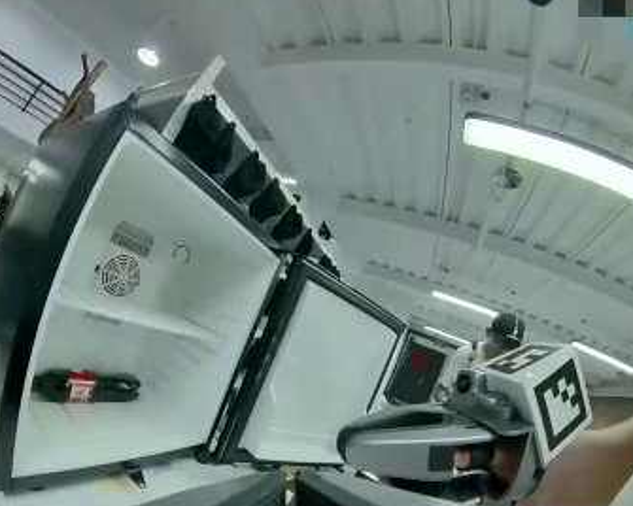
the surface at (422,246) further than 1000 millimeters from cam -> yes
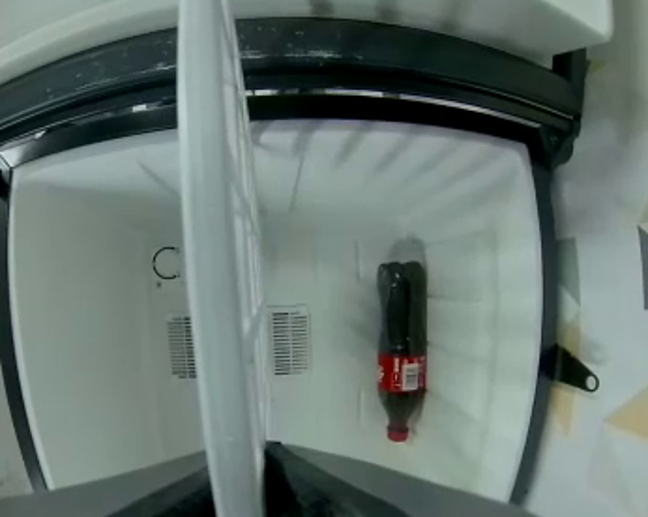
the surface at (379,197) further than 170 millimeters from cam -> yes
